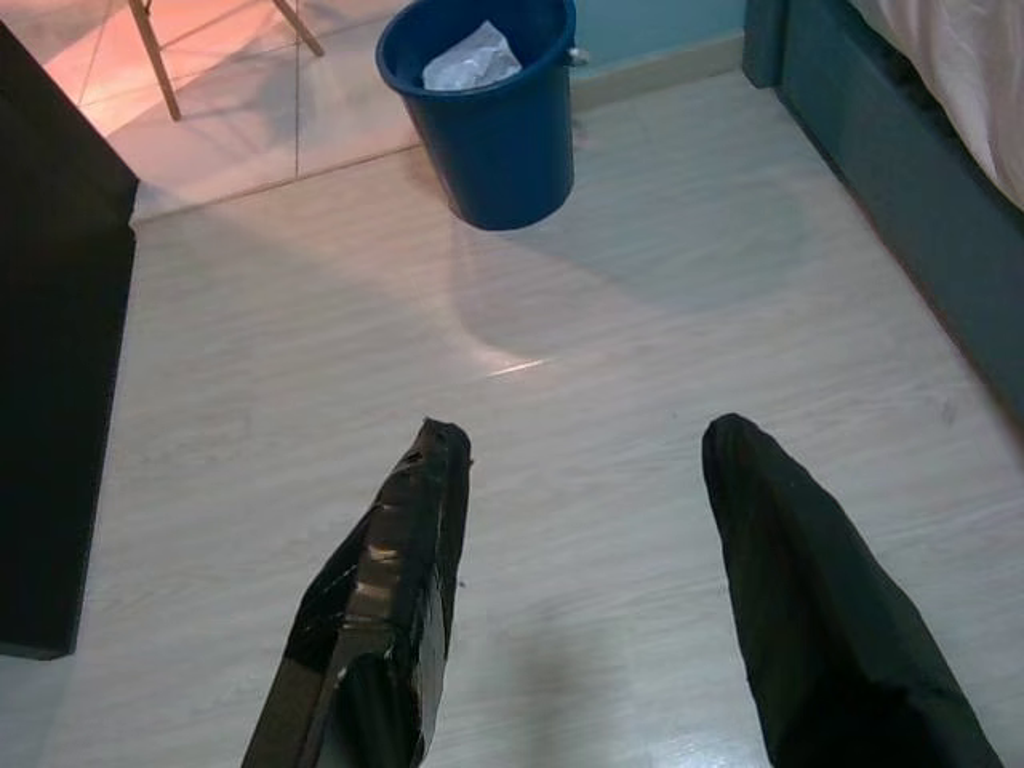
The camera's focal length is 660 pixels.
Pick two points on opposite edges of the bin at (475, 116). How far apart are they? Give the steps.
Real size ≈ 24.1 cm
Endpoints: (410, 116), (572, 116)
Size in the image = 572 - 410 = 162 px
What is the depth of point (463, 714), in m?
0.720
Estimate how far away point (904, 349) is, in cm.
85.6
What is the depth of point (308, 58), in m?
1.511
